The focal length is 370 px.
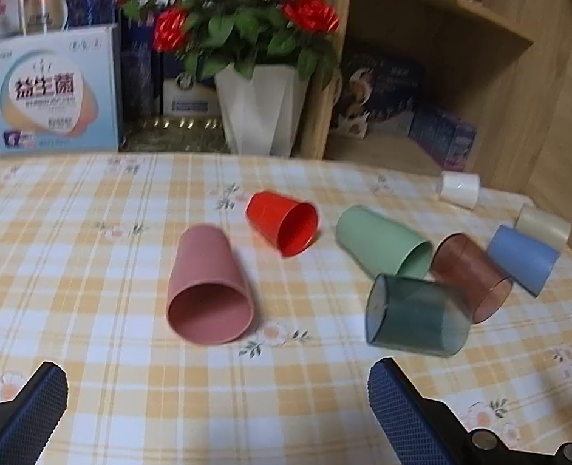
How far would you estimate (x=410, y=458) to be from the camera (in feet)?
0.27

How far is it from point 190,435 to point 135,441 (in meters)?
0.04

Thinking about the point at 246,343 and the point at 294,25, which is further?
the point at 294,25

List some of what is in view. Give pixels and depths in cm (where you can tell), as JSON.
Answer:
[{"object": "checked table", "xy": [97, 459], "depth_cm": 20.7}, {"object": "printed box", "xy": [51, 95], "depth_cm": 55.8}, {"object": "brown clear cup", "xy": [470, 277]}, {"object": "green cup", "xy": [384, 242], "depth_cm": 39.3}, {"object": "beige cup", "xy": [543, 226]}, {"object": "blue cup", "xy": [523, 257], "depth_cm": 46.0}]

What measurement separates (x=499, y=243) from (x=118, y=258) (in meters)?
0.51

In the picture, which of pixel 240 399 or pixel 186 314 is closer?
pixel 240 399

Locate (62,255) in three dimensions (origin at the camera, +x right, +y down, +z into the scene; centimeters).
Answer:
(-24.9, 2.4, 36.6)

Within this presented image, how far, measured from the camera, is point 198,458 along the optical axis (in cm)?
23.1

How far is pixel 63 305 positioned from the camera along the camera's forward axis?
1.026 feet

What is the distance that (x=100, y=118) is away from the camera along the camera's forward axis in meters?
0.61

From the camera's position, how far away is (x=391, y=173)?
68.8cm

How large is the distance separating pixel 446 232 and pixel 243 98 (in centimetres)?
38.6

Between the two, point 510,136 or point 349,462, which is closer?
point 349,462

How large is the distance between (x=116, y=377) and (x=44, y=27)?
70.8 cm

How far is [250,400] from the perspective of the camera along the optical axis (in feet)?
0.92

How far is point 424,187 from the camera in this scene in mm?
670

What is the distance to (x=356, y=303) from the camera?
1.290 ft

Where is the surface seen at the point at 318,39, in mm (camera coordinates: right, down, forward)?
(60, -291, 514)
